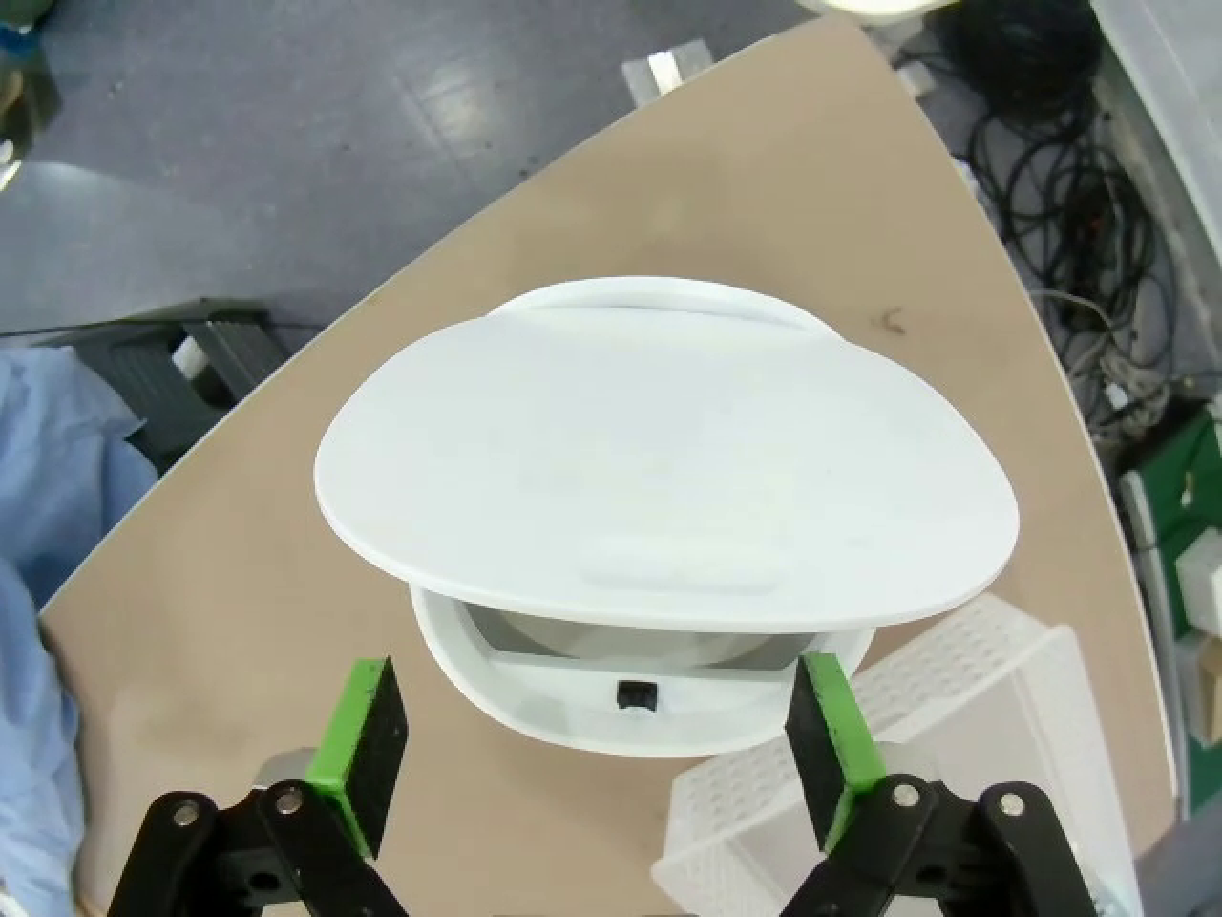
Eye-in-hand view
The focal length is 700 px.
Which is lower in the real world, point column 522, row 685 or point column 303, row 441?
point column 303, row 441

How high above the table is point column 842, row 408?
about 18.6 cm

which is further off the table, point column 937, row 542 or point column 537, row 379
point column 937, row 542

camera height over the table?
about 30.7 cm

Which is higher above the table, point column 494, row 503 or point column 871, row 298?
point column 494, row 503

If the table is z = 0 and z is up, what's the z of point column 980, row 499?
about 21.1 cm

